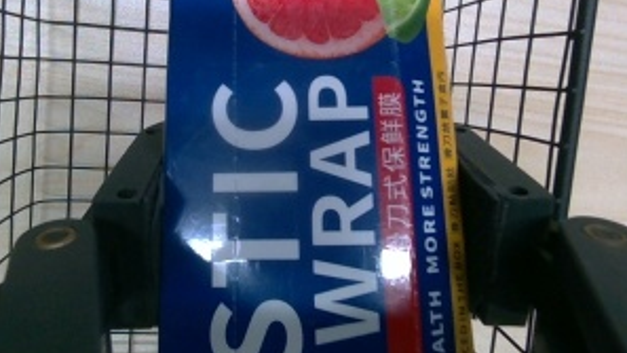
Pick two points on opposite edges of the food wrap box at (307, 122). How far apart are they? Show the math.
True span ≈ 4.6 cm
Opposite edges: (167, 122), (450, 122)
Span in the image = 450 − 167 = 283 px
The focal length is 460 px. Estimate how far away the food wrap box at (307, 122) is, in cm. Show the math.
Distance = focal length × true span ÷ span in the image = 460 × 4.6 ÷ 283 = 7.5 cm
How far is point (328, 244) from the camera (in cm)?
6.9
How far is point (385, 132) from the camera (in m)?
0.072
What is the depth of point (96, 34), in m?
0.166
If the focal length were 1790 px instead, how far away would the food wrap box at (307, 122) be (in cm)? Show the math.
Distance = focal length × true span ÷ span in the image = 1790 × 4.6 ÷ 283 = 29.1 cm
